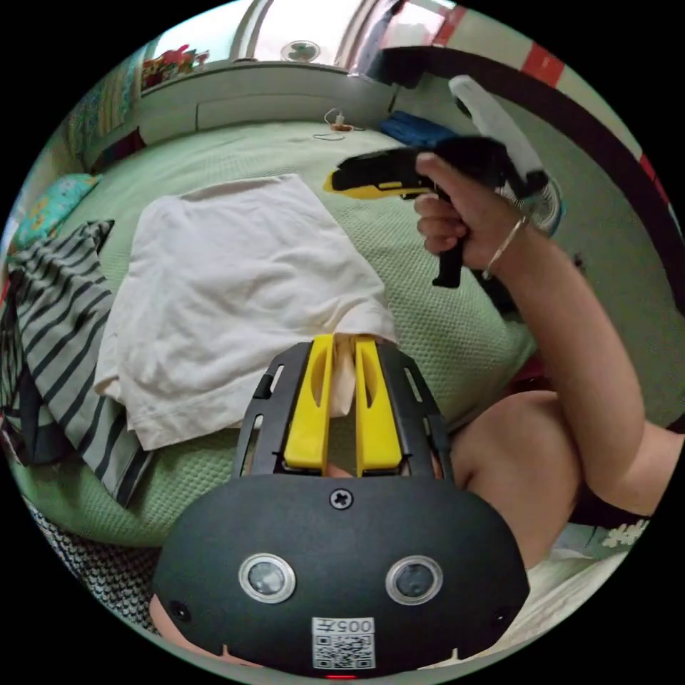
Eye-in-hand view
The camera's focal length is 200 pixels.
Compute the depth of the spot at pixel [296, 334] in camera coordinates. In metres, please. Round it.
The depth is 0.16 m.

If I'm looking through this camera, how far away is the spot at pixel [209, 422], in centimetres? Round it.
13 cm or so.

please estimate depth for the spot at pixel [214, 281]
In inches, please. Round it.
6 in from the camera.

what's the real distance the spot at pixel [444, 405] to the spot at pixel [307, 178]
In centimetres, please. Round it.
Somewhere around 43 cm.

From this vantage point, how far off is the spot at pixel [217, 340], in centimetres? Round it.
The spot at pixel [217, 340] sits about 15 cm away.

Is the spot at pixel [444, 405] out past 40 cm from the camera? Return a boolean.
False

